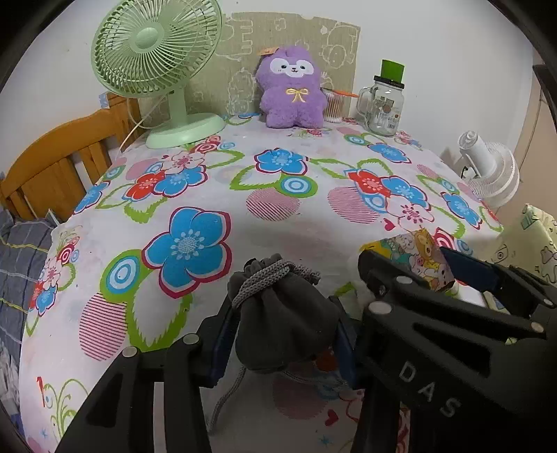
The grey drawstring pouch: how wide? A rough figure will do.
4 cm

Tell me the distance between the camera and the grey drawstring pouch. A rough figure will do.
9 cm

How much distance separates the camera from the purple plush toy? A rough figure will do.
34 cm

